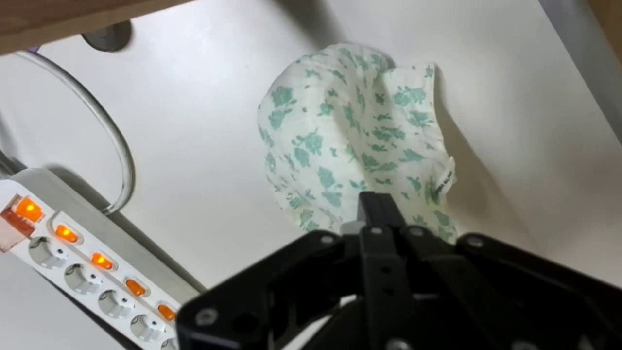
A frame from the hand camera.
the spot at 600,278 → the spread cloth at 330,141 length (centimeters) = 37.5
the spread cloth at 330,141 distance from lens (centimeters) = 18.8
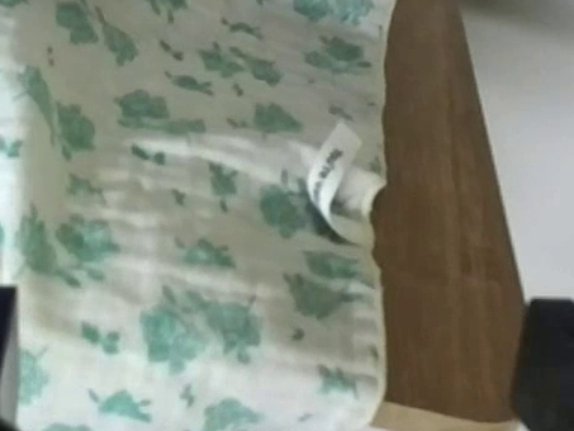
the spot at 5,359 → the tag at 331,162 length (centimeters) = 13.2
the tag at 331,162 distance from lens (centimeters) = 24.4
